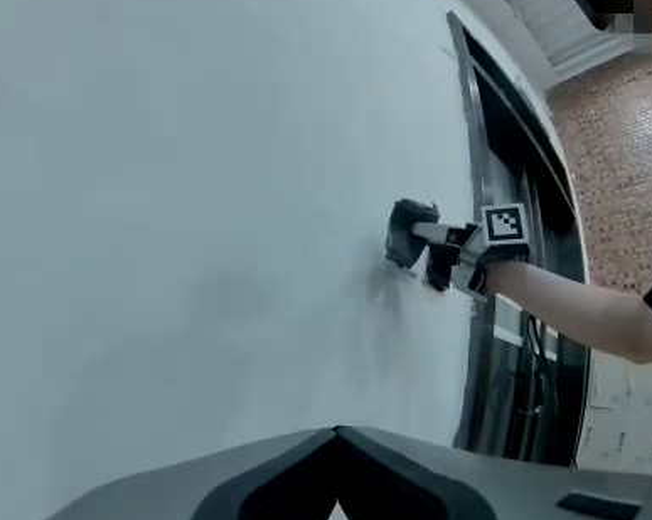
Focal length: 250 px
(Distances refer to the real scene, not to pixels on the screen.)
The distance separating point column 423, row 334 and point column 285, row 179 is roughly 15.6 inches.
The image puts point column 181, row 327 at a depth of 11.4 inches.
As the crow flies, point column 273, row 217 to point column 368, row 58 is 22.8 inches.
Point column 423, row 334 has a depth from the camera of 19.2 inches.
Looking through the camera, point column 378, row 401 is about 15.8 inches away.
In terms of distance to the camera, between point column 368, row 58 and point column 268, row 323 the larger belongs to point column 368, row 58.
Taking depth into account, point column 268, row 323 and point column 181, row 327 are 4.6 inches apart.
